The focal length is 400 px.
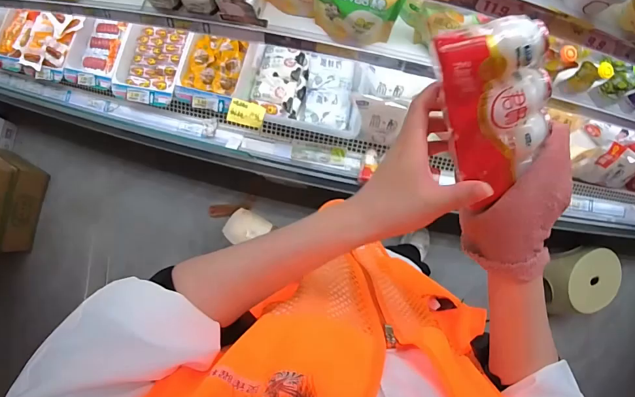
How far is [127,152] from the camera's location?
122.1 centimetres

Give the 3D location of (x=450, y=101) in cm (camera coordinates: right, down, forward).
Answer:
(9.9, -7.1, 28.1)

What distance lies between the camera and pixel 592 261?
3.662ft

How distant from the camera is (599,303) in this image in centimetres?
109.8

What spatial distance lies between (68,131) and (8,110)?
0.875ft

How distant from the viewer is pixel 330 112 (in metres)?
1.00

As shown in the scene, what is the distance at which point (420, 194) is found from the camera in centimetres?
29.1

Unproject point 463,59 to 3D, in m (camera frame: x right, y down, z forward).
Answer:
(0.100, -0.094, 0.252)

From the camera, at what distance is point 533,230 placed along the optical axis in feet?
1.03

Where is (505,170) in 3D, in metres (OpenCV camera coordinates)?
(0.161, -0.020, 0.319)

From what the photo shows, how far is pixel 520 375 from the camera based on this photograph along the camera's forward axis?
0.35 metres

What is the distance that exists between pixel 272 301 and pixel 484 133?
0.752ft

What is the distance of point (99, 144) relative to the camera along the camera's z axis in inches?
46.65

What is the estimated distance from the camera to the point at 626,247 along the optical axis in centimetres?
129.6
